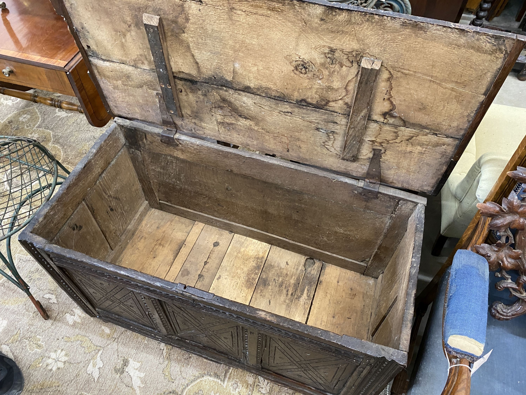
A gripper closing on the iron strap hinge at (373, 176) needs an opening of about 0.05 meters.
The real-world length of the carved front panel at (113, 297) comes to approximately 0.34 meters.
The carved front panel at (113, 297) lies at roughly 1.65 meters from the camera.
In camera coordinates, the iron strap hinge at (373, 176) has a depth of 1.62 meters.
